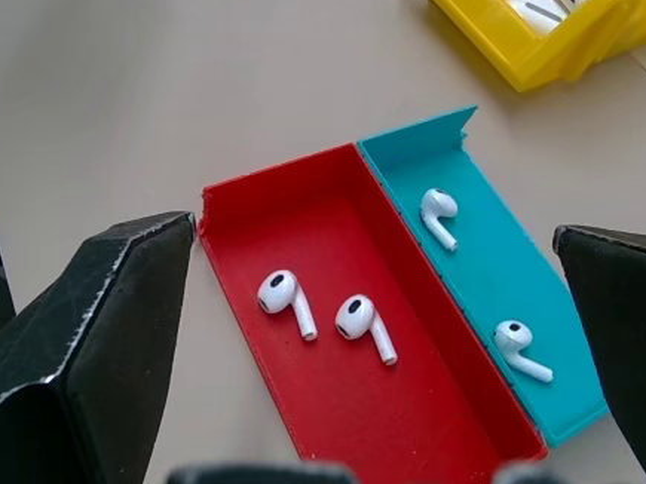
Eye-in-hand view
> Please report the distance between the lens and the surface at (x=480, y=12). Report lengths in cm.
around 31.8 centimetres
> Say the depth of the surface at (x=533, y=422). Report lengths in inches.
around 8.4 inches
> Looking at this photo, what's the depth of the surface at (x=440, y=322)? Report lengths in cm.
around 24.1 centimetres
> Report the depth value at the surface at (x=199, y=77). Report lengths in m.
around 0.306 metres
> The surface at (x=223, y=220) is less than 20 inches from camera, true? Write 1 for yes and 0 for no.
1
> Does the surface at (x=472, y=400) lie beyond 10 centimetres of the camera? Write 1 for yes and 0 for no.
1
